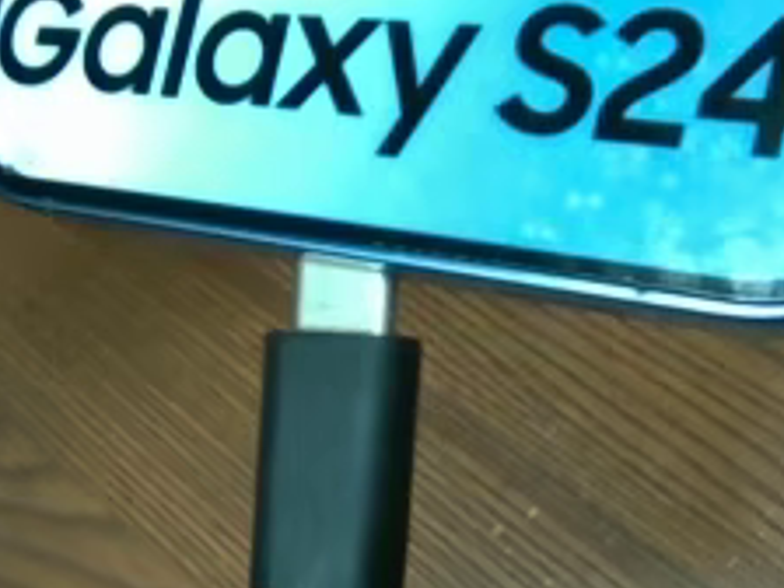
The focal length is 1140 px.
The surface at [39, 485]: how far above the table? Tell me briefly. It's 0.0 centimetres up.
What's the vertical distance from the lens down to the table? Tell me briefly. The camera is at 30.4 centimetres.
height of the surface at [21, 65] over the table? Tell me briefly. It's 24.1 centimetres up.
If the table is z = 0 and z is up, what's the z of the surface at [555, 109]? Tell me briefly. It's 23.9 centimetres up.
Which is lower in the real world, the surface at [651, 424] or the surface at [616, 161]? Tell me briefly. It's the surface at [651, 424].
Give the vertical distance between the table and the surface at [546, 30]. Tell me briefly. It's 24.0 centimetres up.
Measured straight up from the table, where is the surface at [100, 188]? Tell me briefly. Its height is 23.9 centimetres.
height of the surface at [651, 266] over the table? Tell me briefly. It's 23.7 centimetres up.
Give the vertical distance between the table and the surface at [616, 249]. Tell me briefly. It's 23.7 centimetres up.
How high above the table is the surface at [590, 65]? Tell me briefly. It's 23.9 centimetres up.
